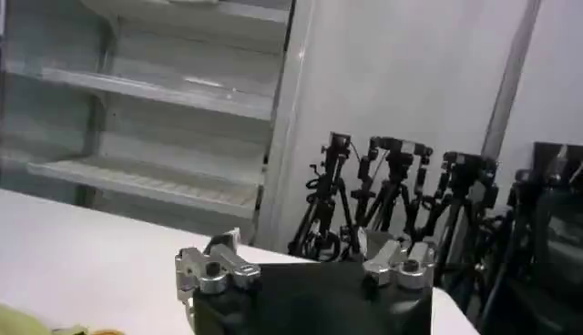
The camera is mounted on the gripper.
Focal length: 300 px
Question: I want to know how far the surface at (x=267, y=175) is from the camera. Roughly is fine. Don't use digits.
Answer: One hundred centimetres

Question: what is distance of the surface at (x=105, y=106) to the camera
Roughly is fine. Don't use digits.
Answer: One hundred forty-eight centimetres

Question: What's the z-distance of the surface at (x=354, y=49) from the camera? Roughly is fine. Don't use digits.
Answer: One hundred fifty-four centimetres

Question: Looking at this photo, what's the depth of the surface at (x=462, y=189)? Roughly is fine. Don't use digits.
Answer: One hundred twenty-one centimetres

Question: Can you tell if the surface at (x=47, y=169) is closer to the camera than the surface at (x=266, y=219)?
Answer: Yes

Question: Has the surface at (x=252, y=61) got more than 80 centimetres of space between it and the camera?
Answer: Yes

